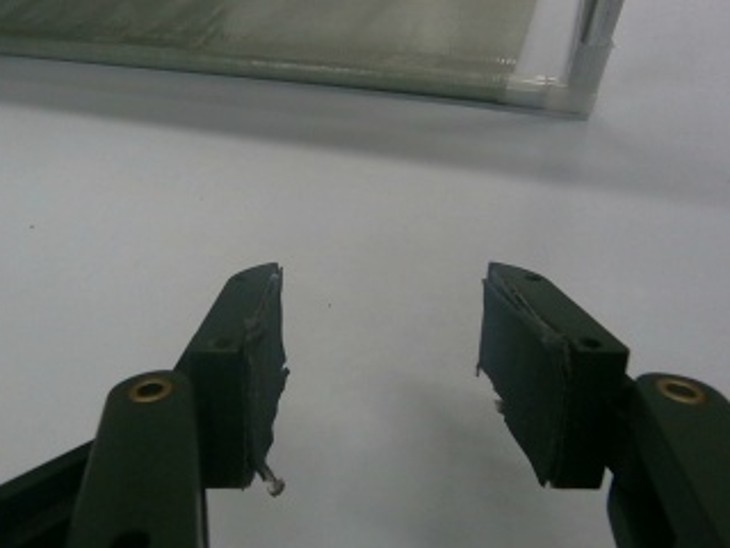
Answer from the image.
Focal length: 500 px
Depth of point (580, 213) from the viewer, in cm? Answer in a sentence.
From where the picture was taken, point (580, 213) is about 16.6 centimetres away.
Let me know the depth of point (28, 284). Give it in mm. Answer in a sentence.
In camera coordinates, point (28, 284) has a depth of 165 millimetres.
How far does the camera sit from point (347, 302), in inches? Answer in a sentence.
Along the camera's viewing axis, point (347, 302) is 5.9 inches out.
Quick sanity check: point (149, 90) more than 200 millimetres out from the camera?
yep
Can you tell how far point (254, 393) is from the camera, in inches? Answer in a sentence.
Seen from the camera, point (254, 393) lies at a depth of 3.0 inches.
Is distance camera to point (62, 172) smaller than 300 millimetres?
yep
